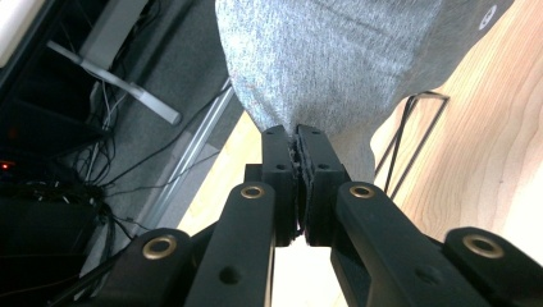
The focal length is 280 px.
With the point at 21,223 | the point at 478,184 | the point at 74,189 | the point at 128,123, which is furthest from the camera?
the point at 128,123

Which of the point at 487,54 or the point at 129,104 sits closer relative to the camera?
the point at 487,54

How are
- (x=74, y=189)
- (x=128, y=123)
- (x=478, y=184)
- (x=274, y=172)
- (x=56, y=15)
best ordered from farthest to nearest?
1. (x=128, y=123)
2. (x=74, y=189)
3. (x=56, y=15)
4. (x=478, y=184)
5. (x=274, y=172)

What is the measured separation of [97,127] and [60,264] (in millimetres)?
827

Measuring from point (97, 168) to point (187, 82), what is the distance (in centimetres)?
80.1

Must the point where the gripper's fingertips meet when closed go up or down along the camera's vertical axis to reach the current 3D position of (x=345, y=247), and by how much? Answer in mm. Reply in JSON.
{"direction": "down", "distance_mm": 25}

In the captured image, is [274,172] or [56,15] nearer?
[274,172]

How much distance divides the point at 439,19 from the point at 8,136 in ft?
6.488

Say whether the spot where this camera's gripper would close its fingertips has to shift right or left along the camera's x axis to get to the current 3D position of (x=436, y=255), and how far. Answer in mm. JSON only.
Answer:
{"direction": "right", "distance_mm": 23}

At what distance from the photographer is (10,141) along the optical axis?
1483 mm

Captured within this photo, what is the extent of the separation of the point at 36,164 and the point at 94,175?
0.294 metres

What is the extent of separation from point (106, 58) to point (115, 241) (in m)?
0.977

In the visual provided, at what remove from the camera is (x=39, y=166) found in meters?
1.609

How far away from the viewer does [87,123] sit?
1.810 metres

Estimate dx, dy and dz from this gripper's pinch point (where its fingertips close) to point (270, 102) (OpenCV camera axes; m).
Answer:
(-0.010, -0.025, 0.013)

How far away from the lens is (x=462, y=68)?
0.363 metres

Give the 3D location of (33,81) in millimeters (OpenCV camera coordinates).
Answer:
(-1310, -400, 1520)

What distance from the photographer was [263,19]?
0.391ft

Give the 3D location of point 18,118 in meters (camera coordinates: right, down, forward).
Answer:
(-1.317, -0.185, 1.435)

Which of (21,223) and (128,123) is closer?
(21,223)

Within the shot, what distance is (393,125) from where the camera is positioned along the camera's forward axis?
38.3cm

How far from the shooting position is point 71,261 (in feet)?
4.943

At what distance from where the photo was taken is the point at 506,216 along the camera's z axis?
0.307 meters

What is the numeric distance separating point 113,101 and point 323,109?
203.2 centimetres

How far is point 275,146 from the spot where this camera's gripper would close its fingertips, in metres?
0.014

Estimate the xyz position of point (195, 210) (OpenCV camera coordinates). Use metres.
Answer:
(-0.134, 0.100, 0.488)

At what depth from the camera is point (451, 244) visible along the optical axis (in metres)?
0.059
